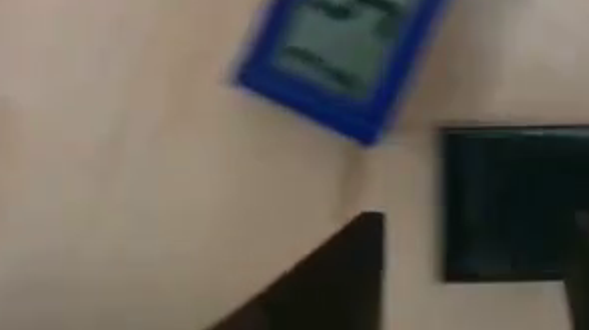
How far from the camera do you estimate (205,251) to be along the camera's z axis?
0.534 ft

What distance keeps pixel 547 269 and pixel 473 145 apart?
3.2 cm

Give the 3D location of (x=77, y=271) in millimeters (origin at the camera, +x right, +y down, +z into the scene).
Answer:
(-50, 25, 169)

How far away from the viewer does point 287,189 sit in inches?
6.17

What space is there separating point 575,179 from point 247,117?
75 millimetres

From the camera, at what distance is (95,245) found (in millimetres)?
167

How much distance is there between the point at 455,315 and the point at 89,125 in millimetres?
97

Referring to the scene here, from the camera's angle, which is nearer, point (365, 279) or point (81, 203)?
point (365, 279)

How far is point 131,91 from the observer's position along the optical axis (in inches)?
6.24

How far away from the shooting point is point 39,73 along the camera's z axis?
0.529ft

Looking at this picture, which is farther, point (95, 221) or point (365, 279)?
point (95, 221)

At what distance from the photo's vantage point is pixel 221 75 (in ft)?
0.506

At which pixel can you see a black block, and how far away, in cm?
(577,199), 13.1 cm

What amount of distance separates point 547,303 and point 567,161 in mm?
41

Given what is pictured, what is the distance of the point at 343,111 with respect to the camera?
0.447 feet

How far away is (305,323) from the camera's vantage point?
7.0 cm

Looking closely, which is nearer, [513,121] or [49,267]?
[513,121]

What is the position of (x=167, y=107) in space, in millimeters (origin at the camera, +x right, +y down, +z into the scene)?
(-28, -14, 158)
